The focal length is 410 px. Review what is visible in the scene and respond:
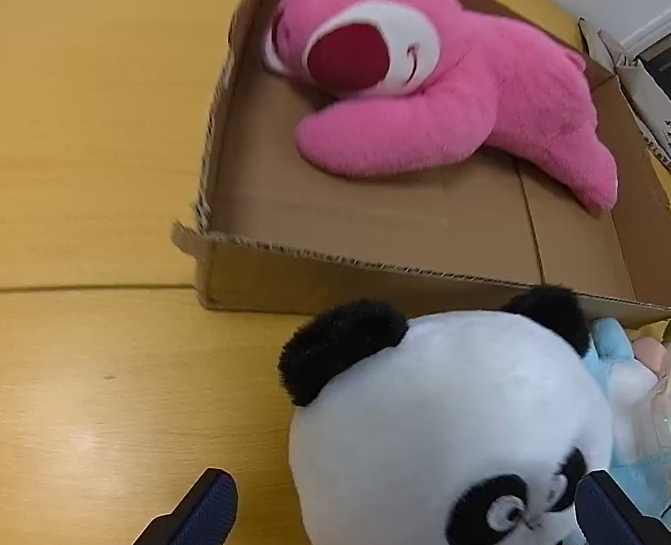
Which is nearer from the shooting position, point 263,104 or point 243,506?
point 243,506

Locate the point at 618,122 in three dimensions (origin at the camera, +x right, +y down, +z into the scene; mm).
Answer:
(350, -218, 418)

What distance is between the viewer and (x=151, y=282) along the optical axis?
230mm

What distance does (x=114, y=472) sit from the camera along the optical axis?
183 millimetres

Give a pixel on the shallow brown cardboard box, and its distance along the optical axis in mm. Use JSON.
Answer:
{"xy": [413, 287], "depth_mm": 206}

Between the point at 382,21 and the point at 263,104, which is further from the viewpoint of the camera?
the point at 263,104

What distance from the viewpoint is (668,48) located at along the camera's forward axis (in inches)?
28.47

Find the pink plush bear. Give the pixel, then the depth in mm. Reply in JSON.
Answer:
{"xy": [446, 94], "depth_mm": 267}

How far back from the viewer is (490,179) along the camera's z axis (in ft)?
1.15

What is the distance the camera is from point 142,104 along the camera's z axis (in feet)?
0.89

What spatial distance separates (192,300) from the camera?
23.5 cm

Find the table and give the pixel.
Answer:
(46,161)

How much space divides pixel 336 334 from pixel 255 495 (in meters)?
0.12

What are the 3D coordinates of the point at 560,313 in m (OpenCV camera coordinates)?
(0.111, 0.017, 0.180)

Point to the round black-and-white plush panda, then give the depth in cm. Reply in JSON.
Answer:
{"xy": [446, 454], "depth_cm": 12.7}

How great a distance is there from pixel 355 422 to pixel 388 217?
18.0cm

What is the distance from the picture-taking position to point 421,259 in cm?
28.8

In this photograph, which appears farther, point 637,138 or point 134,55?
point 637,138

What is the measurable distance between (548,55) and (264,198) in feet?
0.83

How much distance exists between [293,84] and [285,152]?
2.98 inches

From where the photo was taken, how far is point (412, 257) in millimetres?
286
